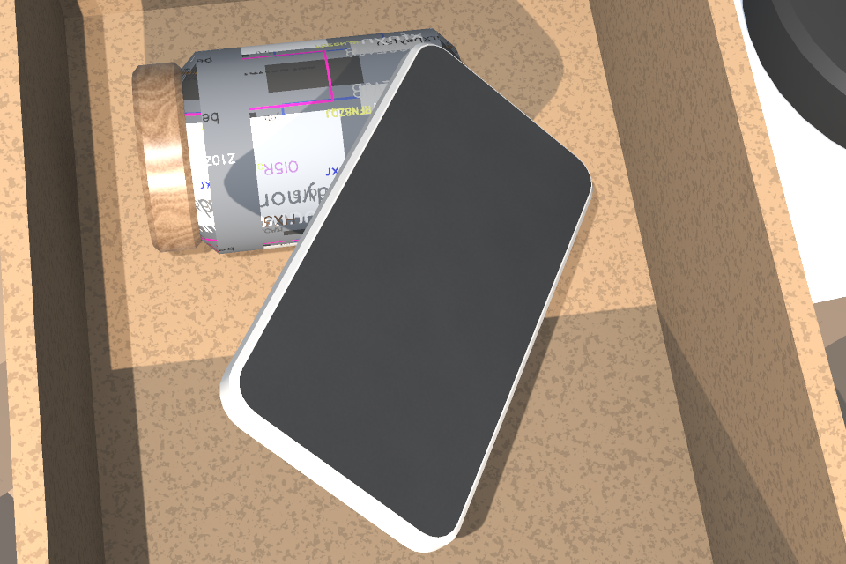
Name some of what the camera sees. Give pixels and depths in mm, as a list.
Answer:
- phone (412,301): 418 mm

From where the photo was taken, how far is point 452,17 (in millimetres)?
559

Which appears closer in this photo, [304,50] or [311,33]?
[304,50]

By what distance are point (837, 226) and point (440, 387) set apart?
19.5 cm

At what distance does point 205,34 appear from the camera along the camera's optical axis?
1.806 feet

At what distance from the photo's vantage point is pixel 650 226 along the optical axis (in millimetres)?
516

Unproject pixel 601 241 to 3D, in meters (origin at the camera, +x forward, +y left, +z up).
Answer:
(0.529, -0.060, 0.014)

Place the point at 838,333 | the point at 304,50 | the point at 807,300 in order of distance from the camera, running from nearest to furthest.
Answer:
the point at 807,300 < the point at 304,50 < the point at 838,333

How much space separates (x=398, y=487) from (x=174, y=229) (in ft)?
0.431

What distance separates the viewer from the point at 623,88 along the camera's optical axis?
53.1cm

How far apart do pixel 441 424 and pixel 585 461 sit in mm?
106

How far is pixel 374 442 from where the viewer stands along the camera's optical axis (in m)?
0.391

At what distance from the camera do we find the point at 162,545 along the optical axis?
18.92 inches

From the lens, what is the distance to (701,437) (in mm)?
486

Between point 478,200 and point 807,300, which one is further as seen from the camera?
point 478,200

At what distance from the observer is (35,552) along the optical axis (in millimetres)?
361

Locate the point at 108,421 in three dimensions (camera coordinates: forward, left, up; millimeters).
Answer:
(495, 99, -44)

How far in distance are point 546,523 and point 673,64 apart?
5.78 inches
